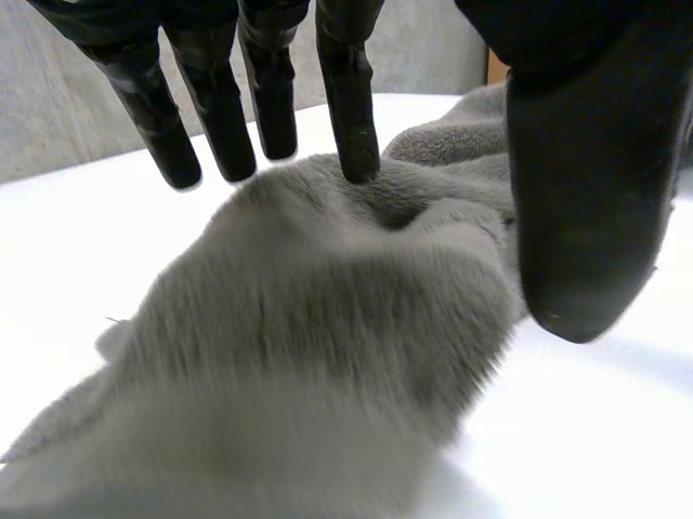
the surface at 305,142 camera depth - 720 millimetres.
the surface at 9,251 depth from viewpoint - 417 millimetres.
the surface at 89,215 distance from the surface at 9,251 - 90 millimetres.
